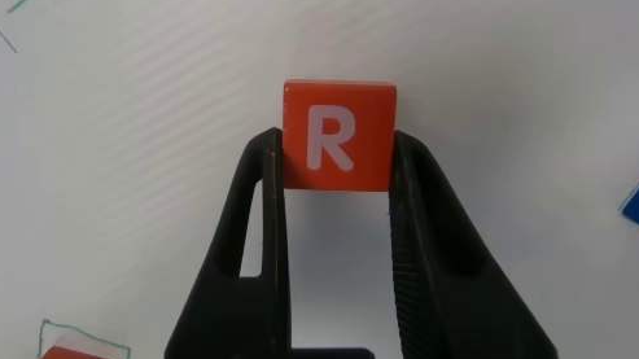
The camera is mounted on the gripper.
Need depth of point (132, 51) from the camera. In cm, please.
14.0 cm

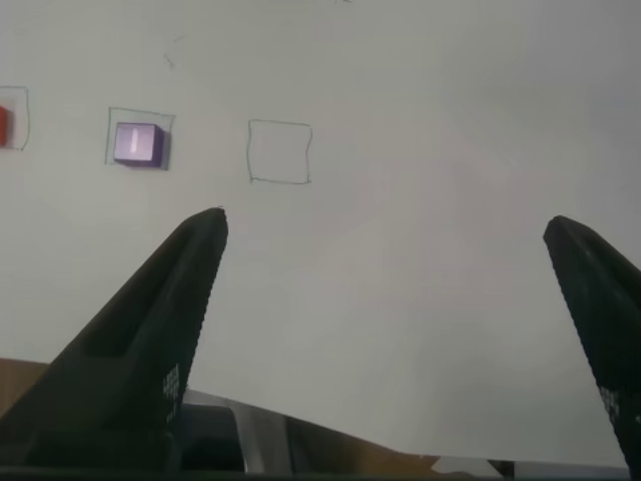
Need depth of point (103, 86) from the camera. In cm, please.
35.6 cm

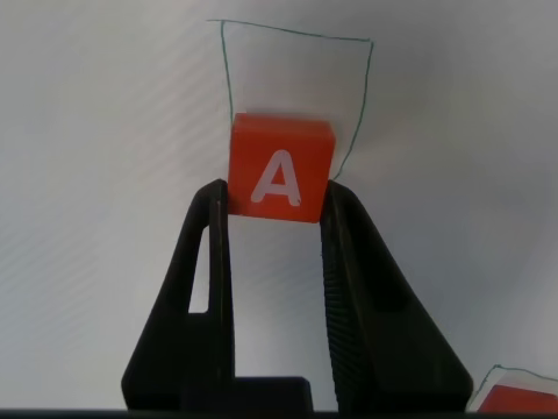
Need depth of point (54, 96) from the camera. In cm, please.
12.6 cm

